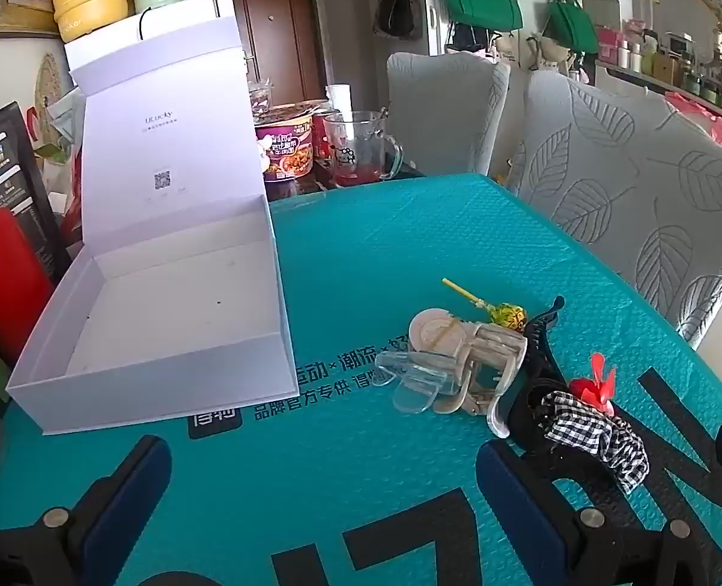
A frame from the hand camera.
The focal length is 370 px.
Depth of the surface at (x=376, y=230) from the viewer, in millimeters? 391 mm
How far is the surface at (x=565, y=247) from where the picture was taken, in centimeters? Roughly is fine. 35 cm
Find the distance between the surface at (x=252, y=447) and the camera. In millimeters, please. 203 mm
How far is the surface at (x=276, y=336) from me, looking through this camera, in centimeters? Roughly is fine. 20 cm
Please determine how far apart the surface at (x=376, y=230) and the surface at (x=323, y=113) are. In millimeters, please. 342 mm
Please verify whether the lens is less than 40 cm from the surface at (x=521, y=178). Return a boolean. false
